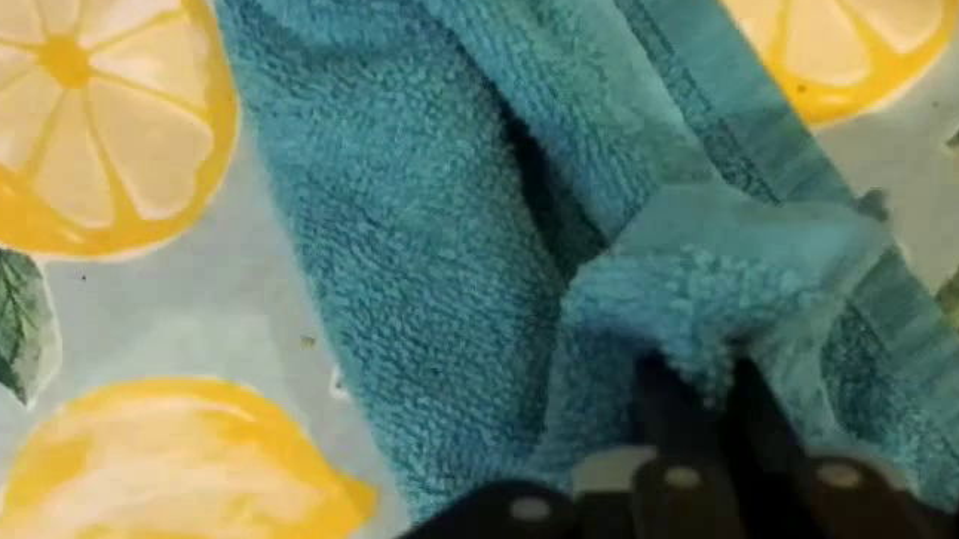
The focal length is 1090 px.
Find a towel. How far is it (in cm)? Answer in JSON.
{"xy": [398, 98], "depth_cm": 20.1}
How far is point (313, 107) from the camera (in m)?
0.204
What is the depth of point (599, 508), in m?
0.130
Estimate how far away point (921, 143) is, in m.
0.229
